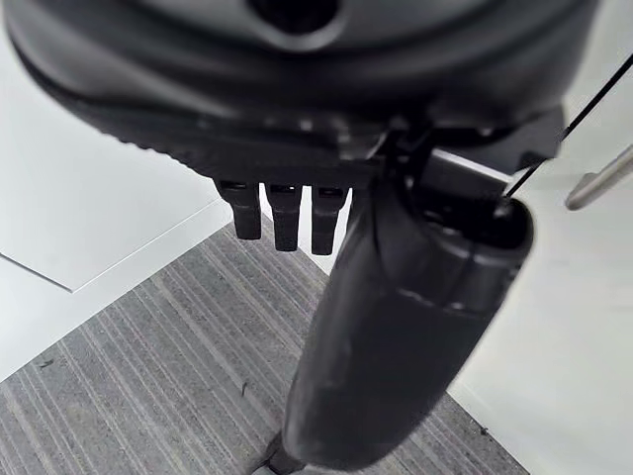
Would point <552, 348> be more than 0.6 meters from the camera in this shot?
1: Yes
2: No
2: No
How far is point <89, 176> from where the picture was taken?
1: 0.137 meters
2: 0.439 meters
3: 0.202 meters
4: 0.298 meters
2: 0.439 meters
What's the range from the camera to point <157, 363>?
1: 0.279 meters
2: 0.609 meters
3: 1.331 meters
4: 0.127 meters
2: 0.609 meters
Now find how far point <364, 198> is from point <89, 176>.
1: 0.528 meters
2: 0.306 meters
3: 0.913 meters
1: 0.528 meters
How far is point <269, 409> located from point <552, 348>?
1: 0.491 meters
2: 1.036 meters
1: 0.491 meters
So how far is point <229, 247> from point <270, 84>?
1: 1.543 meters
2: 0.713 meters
2: 0.713 meters
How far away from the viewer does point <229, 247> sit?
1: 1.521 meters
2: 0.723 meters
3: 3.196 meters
2: 0.723 meters
